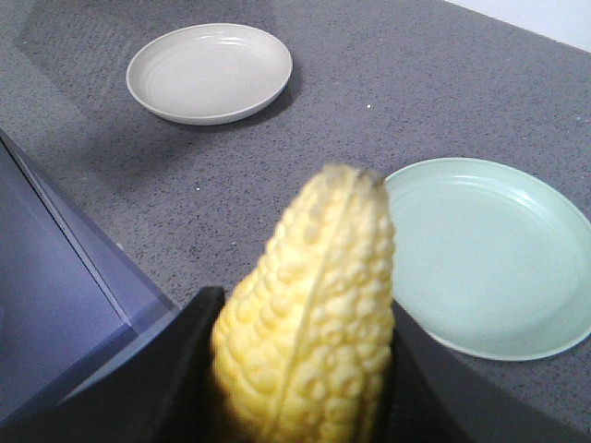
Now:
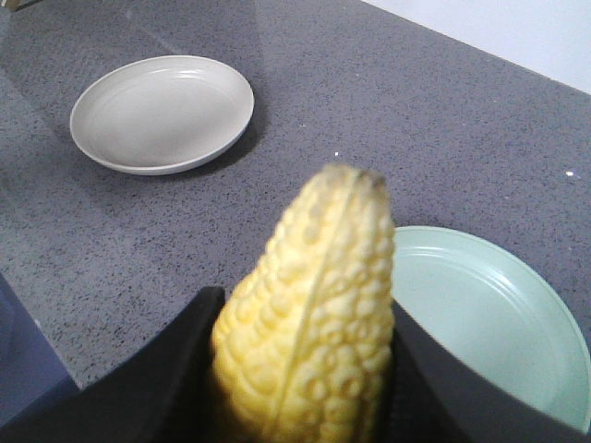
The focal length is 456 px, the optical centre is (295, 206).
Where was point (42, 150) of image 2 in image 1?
[100, 108]
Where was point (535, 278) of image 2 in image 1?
[555, 195]
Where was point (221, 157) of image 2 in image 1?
[264, 110]
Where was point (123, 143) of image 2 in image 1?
[174, 100]
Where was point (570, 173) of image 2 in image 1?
[579, 118]
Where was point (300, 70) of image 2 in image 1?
[328, 37]
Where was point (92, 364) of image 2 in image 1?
[174, 274]
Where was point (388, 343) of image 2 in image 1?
on the gripper
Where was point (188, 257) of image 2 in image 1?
[246, 191]
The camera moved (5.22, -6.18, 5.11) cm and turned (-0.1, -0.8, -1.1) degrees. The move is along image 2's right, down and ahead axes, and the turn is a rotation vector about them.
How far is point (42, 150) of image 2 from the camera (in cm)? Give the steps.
Same point in image 1: (100, 108)
Lens distortion: small
Without the rotation = (100, 108) rotated by (0.1, 0.8, 1.1) degrees = (109, 104)
Disparity in x = 109 - 42 = 67 px
Pixels from centre = 109 - 295 = -186 px
Depth = (focal length * move right - pixels from centre * move ahead) / disparity = (456 * 5.22 - (-186) * 5.11) / 67 = (2380.32 - (-950.46)) / 67 = 3330.78 / 67 = 49.7 cm
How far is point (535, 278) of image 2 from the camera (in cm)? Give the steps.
Same point in image 1: (555, 195)
Lens distortion: small
Without the rotation = (555, 195) rotated by (0.1, 0.8, 1.1) degrees = (564, 199)
Disparity in y = 199 - 278 = -79 px
Pixels from centre = 199 - 206 = -7 px
Depth = (focal length * move down - pixels from centre * move ahead) / disparity = (456 * (-6.18) - (-7) * 5.11) / (-79) = (-2818.08 - (-35.77)) / (-79) = -2782.31 / (-79) = 35.2 cm
